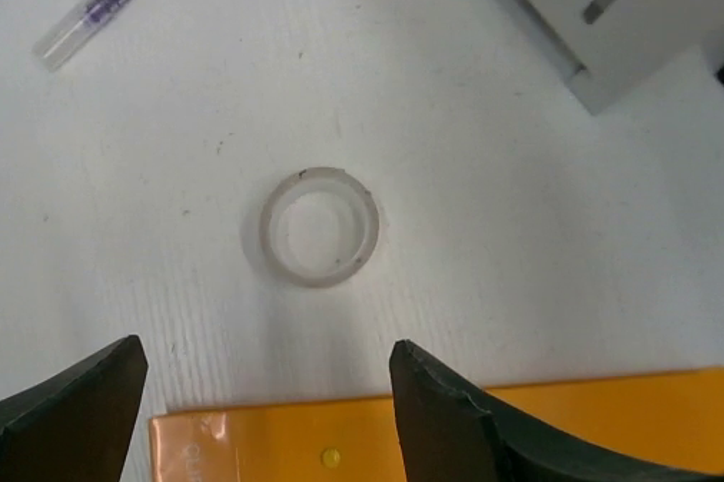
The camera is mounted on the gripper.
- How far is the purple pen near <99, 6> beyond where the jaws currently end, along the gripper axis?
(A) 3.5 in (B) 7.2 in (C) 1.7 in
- (B) 7.2 in
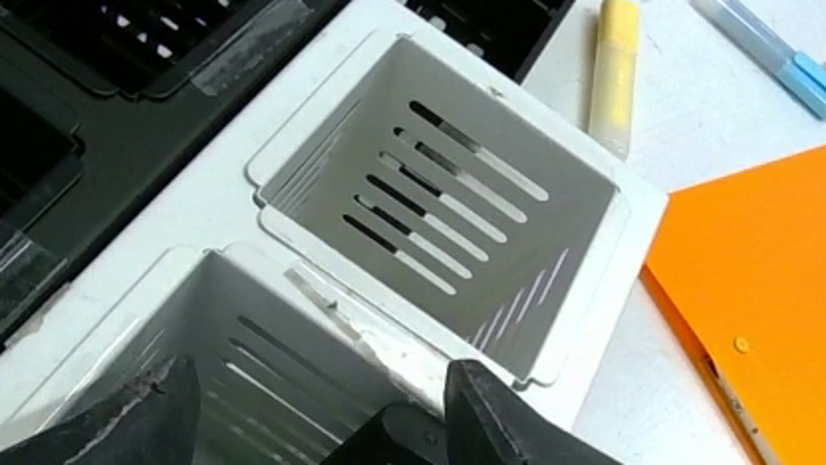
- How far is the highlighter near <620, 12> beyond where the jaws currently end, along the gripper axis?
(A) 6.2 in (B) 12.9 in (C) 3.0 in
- (B) 12.9 in
